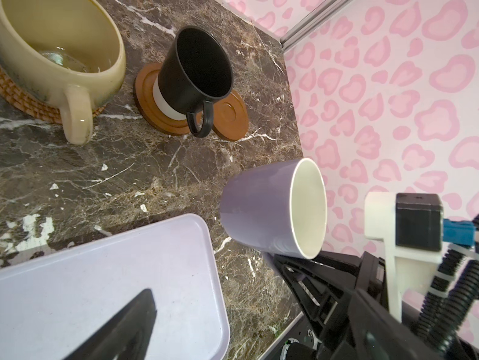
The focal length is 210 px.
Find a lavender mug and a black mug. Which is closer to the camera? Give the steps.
Lavender mug: pixel (257, 209), depth ≈ 18.6 cm
Black mug: pixel (196, 70), depth ≈ 32.6 cm
Compare the depths: 18.6 < 32.6
Answer: lavender mug
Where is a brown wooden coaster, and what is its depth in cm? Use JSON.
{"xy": [155, 108], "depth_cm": 31.5}
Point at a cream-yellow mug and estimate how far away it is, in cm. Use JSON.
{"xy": [59, 38], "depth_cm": 23.1}
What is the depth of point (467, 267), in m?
0.131
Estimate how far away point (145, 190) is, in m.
0.294
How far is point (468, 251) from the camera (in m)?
0.134
